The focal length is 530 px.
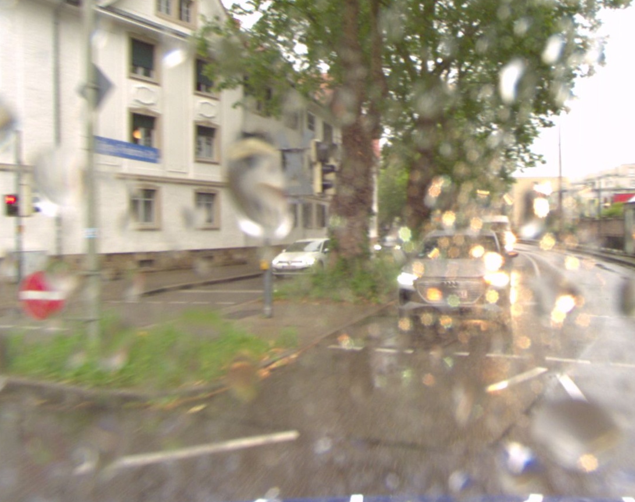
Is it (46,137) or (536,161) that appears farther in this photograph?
(536,161)

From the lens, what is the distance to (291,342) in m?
7.32

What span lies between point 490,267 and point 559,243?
3674 centimetres

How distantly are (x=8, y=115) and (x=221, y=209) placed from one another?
358 inches

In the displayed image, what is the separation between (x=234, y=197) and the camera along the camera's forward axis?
25.3 m

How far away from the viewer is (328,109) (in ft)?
118

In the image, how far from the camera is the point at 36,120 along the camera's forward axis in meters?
18.6

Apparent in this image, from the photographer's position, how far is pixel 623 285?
1553cm

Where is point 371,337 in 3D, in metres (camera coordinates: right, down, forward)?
(0.94, 1.41, 8.72)

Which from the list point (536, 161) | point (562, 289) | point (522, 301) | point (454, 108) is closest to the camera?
point (522, 301)

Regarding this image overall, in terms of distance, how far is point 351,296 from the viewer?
1220 cm

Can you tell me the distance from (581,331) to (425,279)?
9.04 ft

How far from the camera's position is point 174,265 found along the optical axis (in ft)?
74.3

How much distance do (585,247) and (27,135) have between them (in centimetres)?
3190

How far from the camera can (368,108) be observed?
1236 cm

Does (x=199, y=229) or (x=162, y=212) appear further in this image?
(x=199, y=229)

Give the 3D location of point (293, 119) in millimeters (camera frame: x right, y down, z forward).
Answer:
(-1285, -7762, 31257)

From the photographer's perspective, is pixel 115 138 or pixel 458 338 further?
pixel 115 138

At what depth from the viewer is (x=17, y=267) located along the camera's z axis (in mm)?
17936

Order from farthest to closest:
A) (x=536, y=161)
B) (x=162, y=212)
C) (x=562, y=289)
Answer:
1. (x=536, y=161)
2. (x=162, y=212)
3. (x=562, y=289)

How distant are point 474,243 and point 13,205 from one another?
469 inches

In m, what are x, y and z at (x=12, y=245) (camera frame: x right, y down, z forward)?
(-9.87, -0.21, 18.24)

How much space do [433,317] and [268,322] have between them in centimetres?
312
